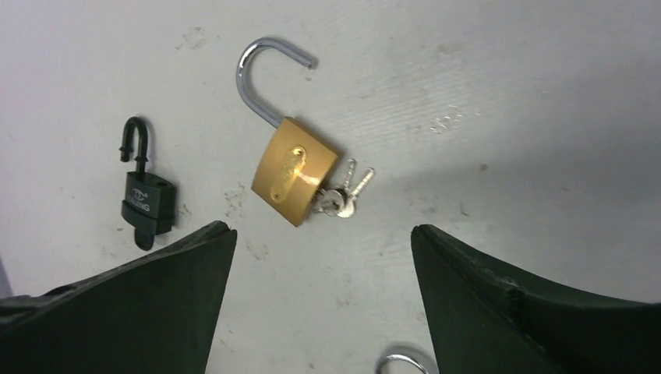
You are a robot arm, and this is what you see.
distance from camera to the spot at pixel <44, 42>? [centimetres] 39.7 cm
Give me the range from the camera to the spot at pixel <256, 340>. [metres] 0.322 m
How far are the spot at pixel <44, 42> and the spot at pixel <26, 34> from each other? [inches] 1.5 in
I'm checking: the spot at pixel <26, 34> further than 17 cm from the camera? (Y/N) Y
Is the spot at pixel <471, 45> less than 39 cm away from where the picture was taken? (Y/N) Y
